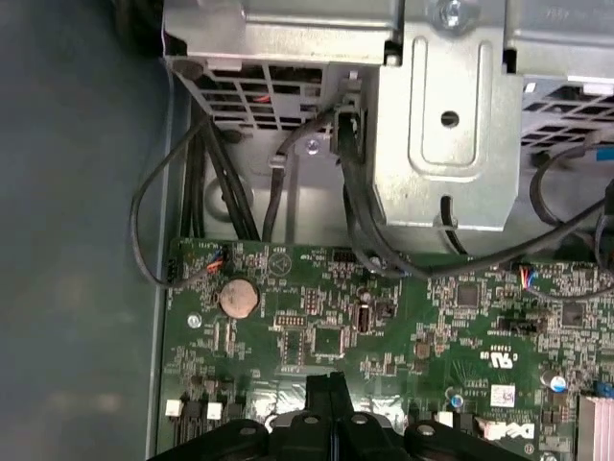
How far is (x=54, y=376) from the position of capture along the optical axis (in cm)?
11.6

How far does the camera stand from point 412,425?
10.6 centimetres

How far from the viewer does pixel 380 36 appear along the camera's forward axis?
127mm

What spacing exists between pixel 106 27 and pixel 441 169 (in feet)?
0.420

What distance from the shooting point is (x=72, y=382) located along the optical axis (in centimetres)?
12.7

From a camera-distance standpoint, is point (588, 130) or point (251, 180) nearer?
point (588, 130)

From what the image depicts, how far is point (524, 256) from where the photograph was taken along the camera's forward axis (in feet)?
0.685

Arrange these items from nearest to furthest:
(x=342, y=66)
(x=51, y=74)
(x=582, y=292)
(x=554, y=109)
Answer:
1. (x=51, y=74)
2. (x=342, y=66)
3. (x=554, y=109)
4. (x=582, y=292)

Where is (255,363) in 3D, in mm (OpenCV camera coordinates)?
(-27, 69, 204)

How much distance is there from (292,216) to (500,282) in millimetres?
120

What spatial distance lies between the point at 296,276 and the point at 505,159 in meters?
0.117

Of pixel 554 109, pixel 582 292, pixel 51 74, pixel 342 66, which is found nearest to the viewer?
pixel 51 74

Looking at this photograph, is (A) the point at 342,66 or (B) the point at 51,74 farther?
(A) the point at 342,66

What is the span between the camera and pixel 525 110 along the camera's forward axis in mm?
159

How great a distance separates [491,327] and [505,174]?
0.369 ft

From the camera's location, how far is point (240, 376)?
204 millimetres

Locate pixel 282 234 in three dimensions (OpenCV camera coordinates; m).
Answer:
(-0.013, 0.000, 0.220)

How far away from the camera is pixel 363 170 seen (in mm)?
137

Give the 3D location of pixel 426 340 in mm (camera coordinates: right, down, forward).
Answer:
(65, 57, 205)

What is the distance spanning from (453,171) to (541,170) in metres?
0.102

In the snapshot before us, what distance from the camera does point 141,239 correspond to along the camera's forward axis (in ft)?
0.577

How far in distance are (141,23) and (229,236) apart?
0.379ft

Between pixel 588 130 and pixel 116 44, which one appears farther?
pixel 588 130
